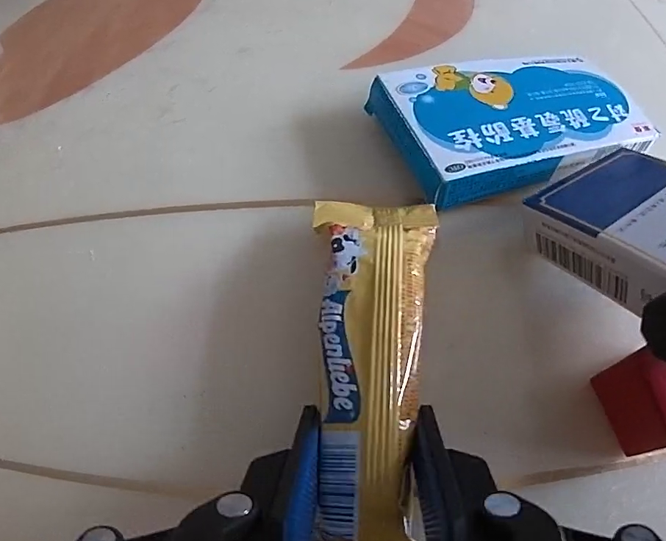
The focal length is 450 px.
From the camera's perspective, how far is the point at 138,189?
17.2 centimetres

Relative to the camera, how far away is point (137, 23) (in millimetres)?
239

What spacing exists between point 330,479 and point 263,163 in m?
0.122

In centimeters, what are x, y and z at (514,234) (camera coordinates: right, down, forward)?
(6.6, -1.4, 15.6)

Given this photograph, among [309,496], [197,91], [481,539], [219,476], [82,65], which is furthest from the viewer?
[82,65]

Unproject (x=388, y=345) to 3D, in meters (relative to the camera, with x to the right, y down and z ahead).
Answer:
(0.014, 0.019, 0.112)

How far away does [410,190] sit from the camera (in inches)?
6.51

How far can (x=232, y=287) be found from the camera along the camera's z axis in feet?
0.491

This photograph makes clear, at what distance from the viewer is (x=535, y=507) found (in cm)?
6.8

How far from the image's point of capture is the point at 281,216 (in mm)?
162

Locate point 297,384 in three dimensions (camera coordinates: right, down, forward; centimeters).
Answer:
(-1.1, 3.4, 13.4)

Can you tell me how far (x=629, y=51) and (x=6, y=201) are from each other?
0.364 metres

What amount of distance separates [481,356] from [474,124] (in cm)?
8.2

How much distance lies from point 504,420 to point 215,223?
0.394ft

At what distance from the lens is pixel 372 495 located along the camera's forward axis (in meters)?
0.094

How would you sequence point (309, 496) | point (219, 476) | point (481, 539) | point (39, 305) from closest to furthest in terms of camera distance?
point (481, 539) < point (309, 496) < point (219, 476) < point (39, 305)

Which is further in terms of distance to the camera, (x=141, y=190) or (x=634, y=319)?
(x=141, y=190)

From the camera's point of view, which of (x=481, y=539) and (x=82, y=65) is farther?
(x=82, y=65)

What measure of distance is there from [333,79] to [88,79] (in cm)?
14.2

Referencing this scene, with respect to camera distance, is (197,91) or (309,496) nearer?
(309,496)

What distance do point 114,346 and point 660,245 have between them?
0.172 m

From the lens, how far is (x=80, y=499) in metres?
0.117

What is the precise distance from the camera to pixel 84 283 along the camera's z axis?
0.153 meters
